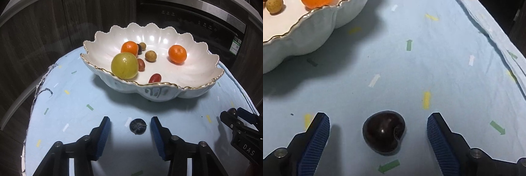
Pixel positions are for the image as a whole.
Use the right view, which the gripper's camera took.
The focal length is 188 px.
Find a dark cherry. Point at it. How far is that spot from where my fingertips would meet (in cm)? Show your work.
Where the fingertips would meet: at (379, 116), depth ≈ 12.9 cm
Dark cherry: at (384, 135), depth ≈ 11.0 cm
Ahead = object depth − fingertip depth = 11.0 − 12.9 = -1.9 cm
Right of the fingertips ≈ 0.3 cm
Down from the fingertips ≈ 0.7 cm
Total distance = √(ahead² + right² + down²) = √((-1.9)² + 0.3² + 0.7²) = 2.0 cm
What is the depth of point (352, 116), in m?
0.139
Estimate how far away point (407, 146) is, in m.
0.122
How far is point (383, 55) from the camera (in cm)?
17.9
